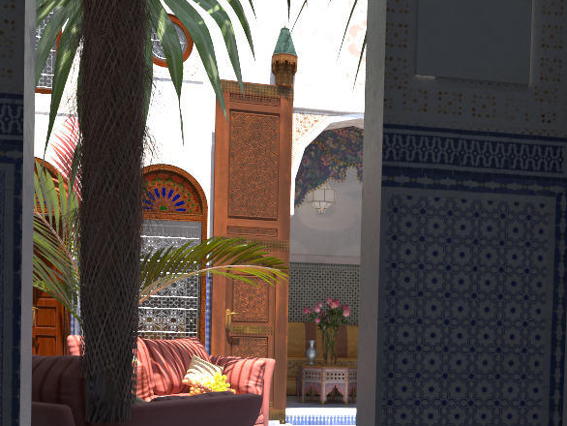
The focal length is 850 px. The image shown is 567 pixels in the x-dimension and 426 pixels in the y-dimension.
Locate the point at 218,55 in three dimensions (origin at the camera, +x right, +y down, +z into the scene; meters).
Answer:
(-0.47, -1.13, 6.55)

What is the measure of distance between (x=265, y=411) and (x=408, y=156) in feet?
12.4

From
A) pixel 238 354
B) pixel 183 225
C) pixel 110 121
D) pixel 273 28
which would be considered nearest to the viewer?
pixel 110 121

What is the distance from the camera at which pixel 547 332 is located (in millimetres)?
1818

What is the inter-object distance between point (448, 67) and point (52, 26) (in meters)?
1.64

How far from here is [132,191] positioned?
207 cm

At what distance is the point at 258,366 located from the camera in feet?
17.3

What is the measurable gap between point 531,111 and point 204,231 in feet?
15.2

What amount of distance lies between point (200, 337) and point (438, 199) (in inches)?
183

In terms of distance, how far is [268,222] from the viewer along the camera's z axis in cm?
637

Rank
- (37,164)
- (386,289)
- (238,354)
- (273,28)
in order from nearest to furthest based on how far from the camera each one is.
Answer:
1. (386,289)
2. (37,164)
3. (238,354)
4. (273,28)

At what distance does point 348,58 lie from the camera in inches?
264

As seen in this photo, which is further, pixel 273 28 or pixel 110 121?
pixel 273 28

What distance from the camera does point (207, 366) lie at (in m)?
5.30

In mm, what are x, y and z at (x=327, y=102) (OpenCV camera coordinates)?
(338, -820, 6617)

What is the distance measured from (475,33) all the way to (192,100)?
4.75m

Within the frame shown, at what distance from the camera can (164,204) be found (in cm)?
636

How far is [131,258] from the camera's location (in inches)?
81.5

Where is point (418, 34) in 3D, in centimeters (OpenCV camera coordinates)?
(28, -37, 184)

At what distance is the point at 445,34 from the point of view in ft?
6.07

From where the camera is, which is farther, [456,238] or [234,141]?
[234,141]

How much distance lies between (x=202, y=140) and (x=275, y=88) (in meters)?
0.66

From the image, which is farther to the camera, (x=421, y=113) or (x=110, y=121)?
(x=110, y=121)
